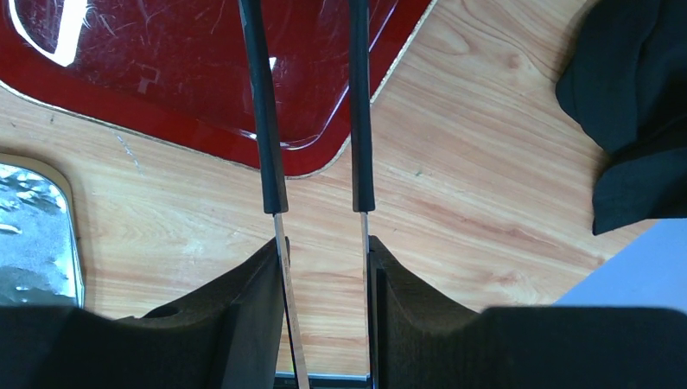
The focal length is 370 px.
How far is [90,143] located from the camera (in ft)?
0.65

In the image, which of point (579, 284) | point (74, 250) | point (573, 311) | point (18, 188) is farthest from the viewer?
point (579, 284)

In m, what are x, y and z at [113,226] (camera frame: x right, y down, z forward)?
(-0.148, 0.021, 0.237)

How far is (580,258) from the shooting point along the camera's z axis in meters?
0.37

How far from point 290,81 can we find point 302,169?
0.05 m

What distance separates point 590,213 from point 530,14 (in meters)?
0.21

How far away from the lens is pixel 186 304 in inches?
3.12

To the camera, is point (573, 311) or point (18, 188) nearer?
point (573, 311)

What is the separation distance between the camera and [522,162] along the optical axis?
0.27 m

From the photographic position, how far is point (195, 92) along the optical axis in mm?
189

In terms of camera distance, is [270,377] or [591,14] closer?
[270,377]

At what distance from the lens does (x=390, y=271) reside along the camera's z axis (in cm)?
10.2

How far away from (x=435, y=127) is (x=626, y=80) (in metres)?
0.10

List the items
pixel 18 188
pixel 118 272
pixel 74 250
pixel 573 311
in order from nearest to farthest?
pixel 573 311
pixel 18 188
pixel 74 250
pixel 118 272

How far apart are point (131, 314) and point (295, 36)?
0.25 metres

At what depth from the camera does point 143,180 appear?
21.9 centimetres

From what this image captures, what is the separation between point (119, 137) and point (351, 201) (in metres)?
0.15

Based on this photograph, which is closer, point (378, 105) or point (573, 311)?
point (573, 311)

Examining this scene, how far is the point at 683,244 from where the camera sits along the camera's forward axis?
0.39 meters

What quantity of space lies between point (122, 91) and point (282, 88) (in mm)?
78

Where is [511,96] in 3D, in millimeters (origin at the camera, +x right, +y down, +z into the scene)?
(104, -61, 231)

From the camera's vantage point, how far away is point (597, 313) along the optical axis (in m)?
0.03

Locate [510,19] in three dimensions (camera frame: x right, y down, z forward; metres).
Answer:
(0.090, -0.094, 0.200)
